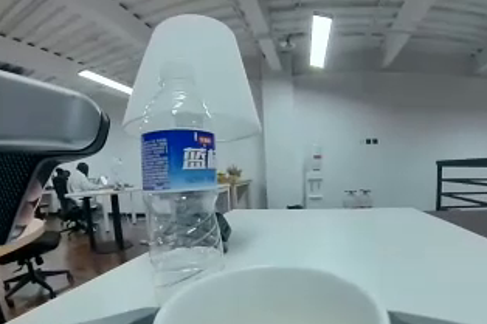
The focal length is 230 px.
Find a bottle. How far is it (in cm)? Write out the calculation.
Position in the image: (177, 138)
Edge pixels: (142, 180), (217, 175)
Size in the image = sqrt((217 - 142)**2 + (180 - 175)**2) = 75 px
Physical size ~ 5.7 cm
Distance from the camera = focal length * physical size / size in the image = 230 * 5.7 / 75 = 17.5 cm
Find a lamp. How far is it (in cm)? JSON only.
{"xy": [199, 42], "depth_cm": 28.3}
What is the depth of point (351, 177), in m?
3.72
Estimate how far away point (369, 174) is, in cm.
367.2
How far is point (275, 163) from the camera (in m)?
3.77
